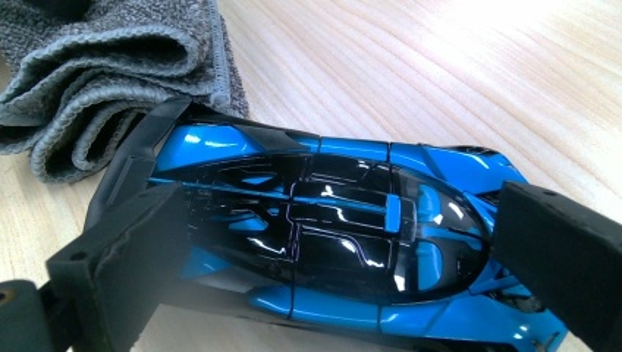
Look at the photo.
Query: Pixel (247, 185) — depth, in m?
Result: 0.100 meters
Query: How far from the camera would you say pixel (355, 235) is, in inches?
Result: 3.5 inches
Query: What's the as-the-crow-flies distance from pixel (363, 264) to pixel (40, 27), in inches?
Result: 6.6 inches
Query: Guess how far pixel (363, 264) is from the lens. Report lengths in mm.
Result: 88 millimeters
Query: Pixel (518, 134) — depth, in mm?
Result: 142 millimeters
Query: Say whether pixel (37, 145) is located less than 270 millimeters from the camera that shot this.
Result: yes
